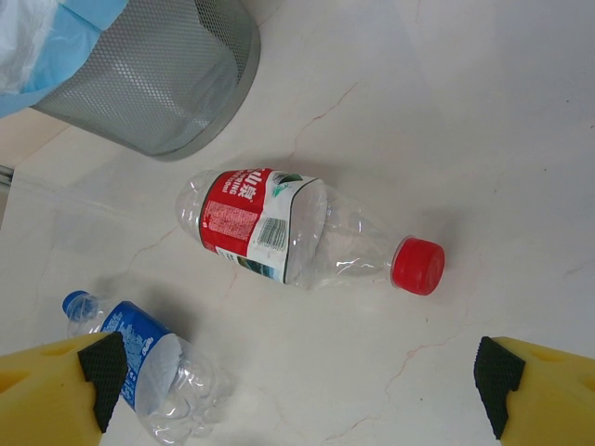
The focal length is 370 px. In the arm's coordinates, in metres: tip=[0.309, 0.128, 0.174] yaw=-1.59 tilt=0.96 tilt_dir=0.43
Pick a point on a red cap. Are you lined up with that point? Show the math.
Red cap: pixel (417, 266)
Going straight down, the gripper lands at: (438, 358)
Offset right in the image ~ 0.004 m
Offset up in the image ~ 0.048 m
Image right, in the arm's axes = (cos(yaw), sin(yaw)) = (cos(-1.59), sin(-1.59)) = (-0.019, -1.000)
Image up, in the arm's axes = (-sin(yaw), cos(yaw)) = (1.000, -0.019)
Move = offset right * image right + offset up * image up = 0.004 * (-0.019, -1.000) + 0.048 * (1.000, -0.019) = (0.048, -0.005) m
Target = tip + move = (0.309, 0.128) + (0.048, -0.005) = (0.357, 0.123) m
Distance to move = sqrt(0.048**2 + (-0.005)**2) = 0.048 m
Lined up (within 0.02 m)? 0.048 >= 0.02, so no
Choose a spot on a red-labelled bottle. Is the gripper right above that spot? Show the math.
Red-labelled bottle: pixel (260, 228)
Going straight down, the gripper lands at: (438, 358)
Offset right in the image ~ -0.109 m
Offset up in the image ~ 0.092 m
Image right, in the arm's axes = (cos(yaw), sin(yaw)) = (cos(-1.59), sin(-1.59)) = (-0.019, -1.000)
Image up, in the arm's axes = (-sin(yaw), cos(yaw)) = (1.000, -0.019)
Move = offset right * image right + offset up * image up = -0.109 * (-0.019, -1.000) + 0.092 * (1.000, -0.019) = (0.094, 0.107) m
Target = tip + move = (0.309, 0.128) + (0.094, 0.107) = (0.403, 0.235) m
Distance to move = sqrt(0.094**2 + 0.107**2) = 0.142 m
Lined up (within 0.02 m)? 0.142 >= 0.02, so no
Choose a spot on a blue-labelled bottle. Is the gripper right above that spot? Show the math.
Blue-labelled bottle: pixel (139, 357)
Going straight down, the gripper lands at: (438, 358)
Offset right in the image ~ -0.225 m
Offset up in the image ~ 0.000 m
Image right, in the arm's axes = (cos(yaw), sin(yaw)) = (cos(-1.59), sin(-1.59)) = (-0.019, -1.000)
Image up, in the arm's axes = (-sin(yaw), cos(yaw)) = (1.000, -0.019)
Move = offset right * image right + offset up * image up = -0.225 * (-0.019, -1.000) + 0.000 * (1.000, -0.019) = (0.004, 0.225) m
Target = tip + move = (0.309, 0.128) + (0.004, 0.225) = (0.313, 0.353) m
Distance to move = sqrt(0.004**2 + 0.225**2) = 0.225 m
Lined up (within 0.02 m)? 0.225 >= 0.02, so no
